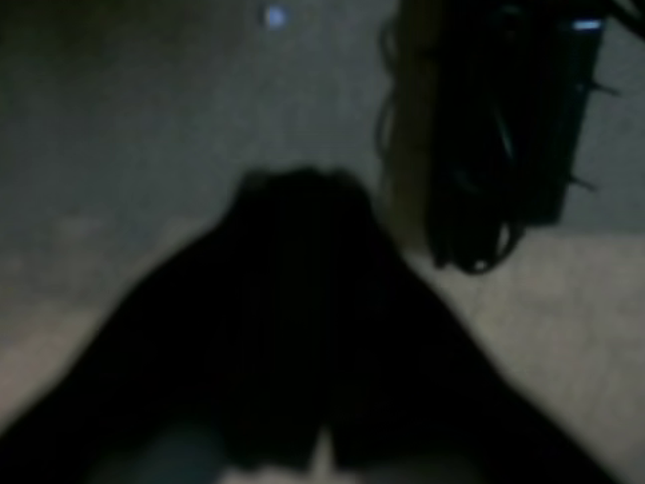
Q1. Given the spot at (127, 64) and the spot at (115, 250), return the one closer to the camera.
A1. the spot at (127, 64)

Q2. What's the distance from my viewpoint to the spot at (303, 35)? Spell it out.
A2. sixty-three centimetres

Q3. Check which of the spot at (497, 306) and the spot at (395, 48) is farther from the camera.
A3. the spot at (497, 306)

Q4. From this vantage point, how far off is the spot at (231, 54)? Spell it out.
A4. sixty-four centimetres

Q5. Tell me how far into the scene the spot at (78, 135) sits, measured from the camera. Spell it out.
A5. sixty-nine centimetres

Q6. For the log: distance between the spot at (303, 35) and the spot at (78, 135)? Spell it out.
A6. twenty-four centimetres

